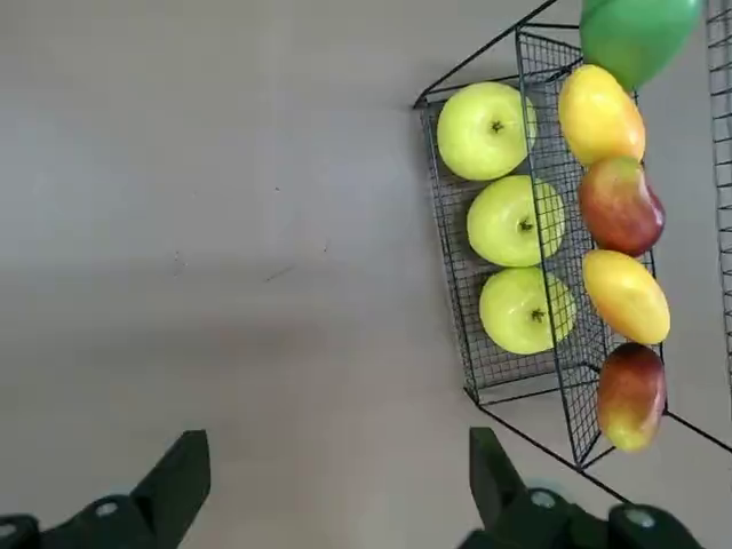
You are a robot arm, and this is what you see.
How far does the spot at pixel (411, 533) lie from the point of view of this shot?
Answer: 64.3 centimetres
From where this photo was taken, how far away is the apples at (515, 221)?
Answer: 50.6 centimetres
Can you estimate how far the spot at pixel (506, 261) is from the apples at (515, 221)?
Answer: 5.0 centimetres
